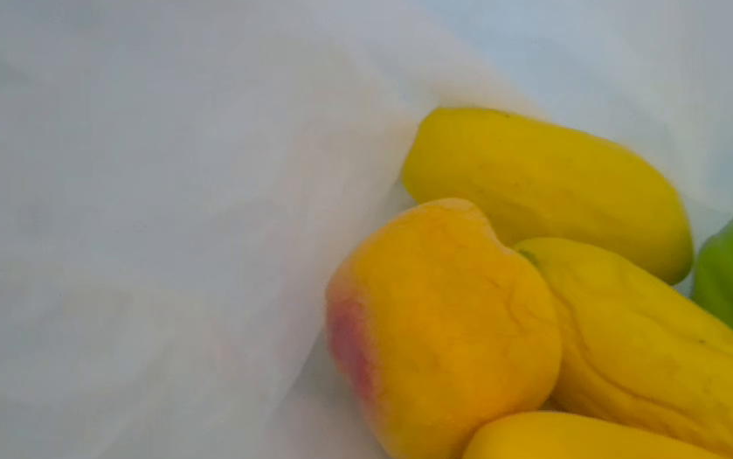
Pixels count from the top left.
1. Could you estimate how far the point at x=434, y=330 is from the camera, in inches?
5.6 in
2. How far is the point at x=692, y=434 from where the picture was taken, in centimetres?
14.3 cm
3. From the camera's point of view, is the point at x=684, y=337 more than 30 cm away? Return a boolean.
false
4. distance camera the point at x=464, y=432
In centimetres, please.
13.9 cm
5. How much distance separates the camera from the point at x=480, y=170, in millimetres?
203 mm
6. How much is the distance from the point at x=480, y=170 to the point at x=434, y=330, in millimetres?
76 mm
